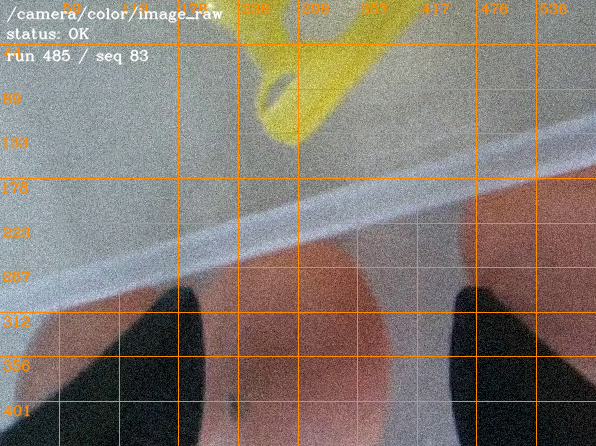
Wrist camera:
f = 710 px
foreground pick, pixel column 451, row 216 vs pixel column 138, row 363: pixel column 138, row 363
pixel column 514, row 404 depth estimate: 93 millimetres
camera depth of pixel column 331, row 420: 131 millimetres
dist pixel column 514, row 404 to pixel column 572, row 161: 68 millimetres
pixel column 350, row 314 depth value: 137 millimetres
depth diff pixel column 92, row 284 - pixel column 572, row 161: 51 millimetres
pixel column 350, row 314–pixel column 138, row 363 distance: 53 millimetres
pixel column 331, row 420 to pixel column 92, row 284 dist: 89 millimetres
